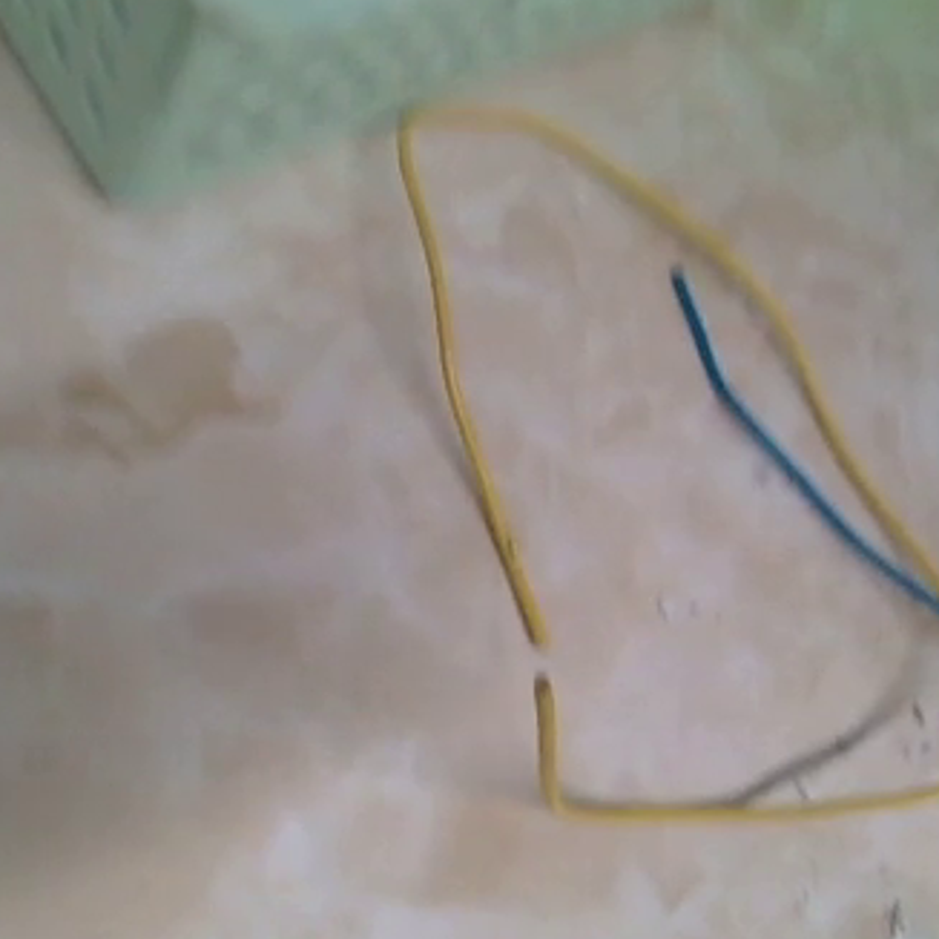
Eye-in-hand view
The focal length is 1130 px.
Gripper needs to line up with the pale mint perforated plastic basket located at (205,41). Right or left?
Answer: Left
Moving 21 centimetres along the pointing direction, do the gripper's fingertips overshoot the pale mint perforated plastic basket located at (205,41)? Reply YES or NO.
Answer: YES
